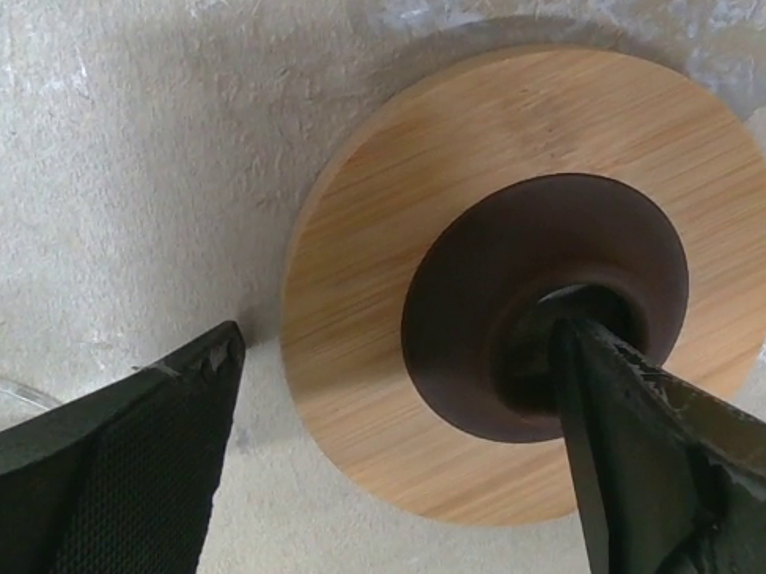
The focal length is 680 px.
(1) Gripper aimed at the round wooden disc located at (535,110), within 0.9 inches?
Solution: No.
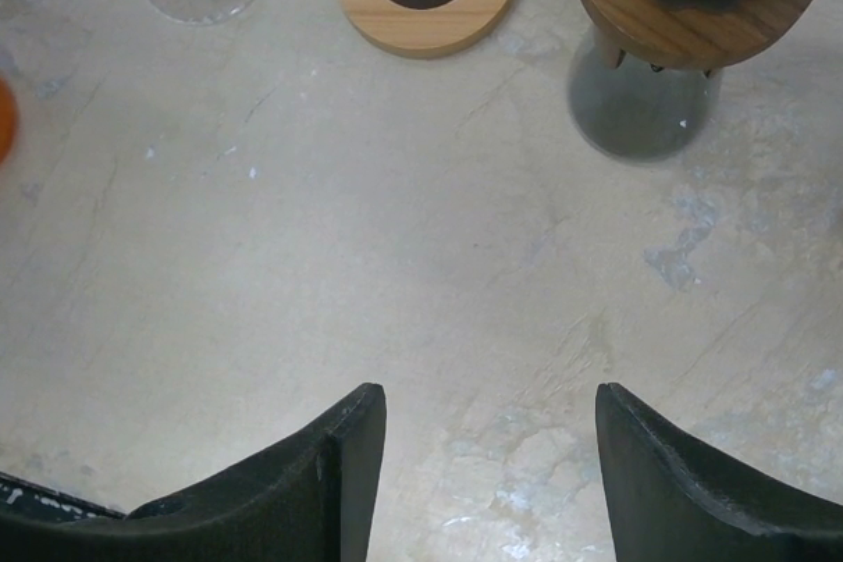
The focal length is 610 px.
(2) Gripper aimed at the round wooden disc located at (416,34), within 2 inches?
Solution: No.
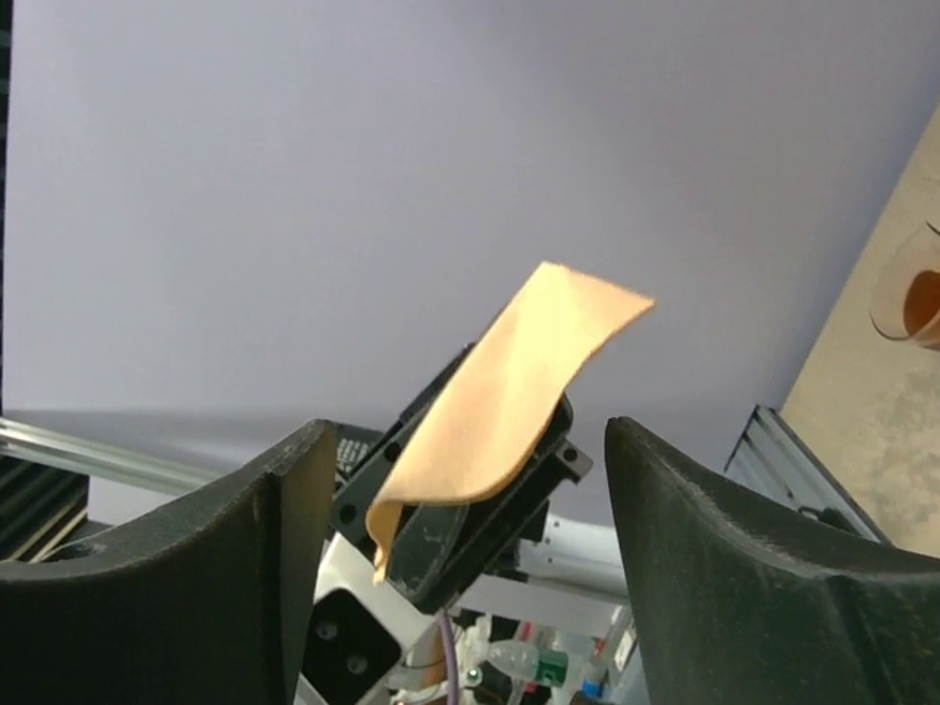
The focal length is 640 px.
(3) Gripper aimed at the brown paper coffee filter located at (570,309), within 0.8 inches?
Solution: No.
